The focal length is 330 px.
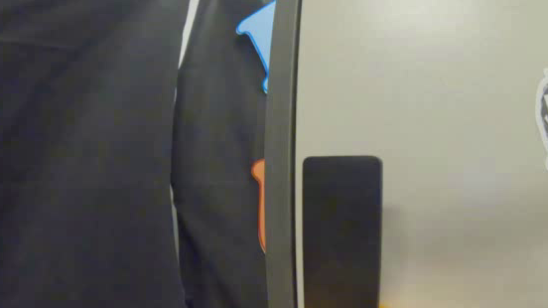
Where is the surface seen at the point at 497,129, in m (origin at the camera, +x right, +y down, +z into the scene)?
(0.094, -0.015, 0.111)

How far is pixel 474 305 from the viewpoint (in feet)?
0.34

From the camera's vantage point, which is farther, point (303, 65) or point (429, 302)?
point (303, 65)

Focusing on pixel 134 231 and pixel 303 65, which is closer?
pixel 303 65

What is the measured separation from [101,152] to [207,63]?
1.523ft

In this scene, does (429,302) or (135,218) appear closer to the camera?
(429,302)

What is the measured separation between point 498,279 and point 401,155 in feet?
0.26

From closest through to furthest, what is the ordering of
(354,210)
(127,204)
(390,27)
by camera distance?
(354,210)
(390,27)
(127,204)

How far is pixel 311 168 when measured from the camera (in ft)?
0.38

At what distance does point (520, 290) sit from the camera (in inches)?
3.70

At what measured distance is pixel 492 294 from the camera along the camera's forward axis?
0.329 feet

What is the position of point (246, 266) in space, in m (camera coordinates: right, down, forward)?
(-0.083, 0.338, 0.802)

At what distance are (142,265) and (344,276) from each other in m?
0.77

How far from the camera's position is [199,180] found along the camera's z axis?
3.002 ft

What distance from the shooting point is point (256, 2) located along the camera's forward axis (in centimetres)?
97.7

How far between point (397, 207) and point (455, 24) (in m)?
0.10

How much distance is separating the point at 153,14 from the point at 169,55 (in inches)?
7.25

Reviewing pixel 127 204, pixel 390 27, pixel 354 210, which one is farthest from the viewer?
pixel 127 204

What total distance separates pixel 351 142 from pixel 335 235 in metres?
0.05

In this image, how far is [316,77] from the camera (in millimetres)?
155

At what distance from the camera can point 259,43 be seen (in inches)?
36.52

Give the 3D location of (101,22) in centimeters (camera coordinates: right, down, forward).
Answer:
(-55.2, -46.6, 79.8)

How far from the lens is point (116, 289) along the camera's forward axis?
0.66m
